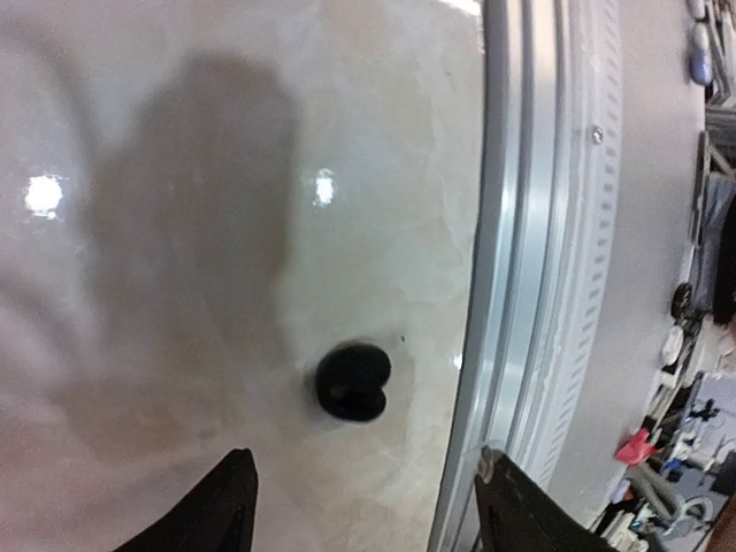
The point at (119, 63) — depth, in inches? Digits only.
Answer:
2.6
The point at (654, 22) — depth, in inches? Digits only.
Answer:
9.0
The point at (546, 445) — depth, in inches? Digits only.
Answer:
9.4
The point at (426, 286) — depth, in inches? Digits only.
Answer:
5.2
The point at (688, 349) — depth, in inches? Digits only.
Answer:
20.3
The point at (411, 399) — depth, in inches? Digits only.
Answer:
5.6
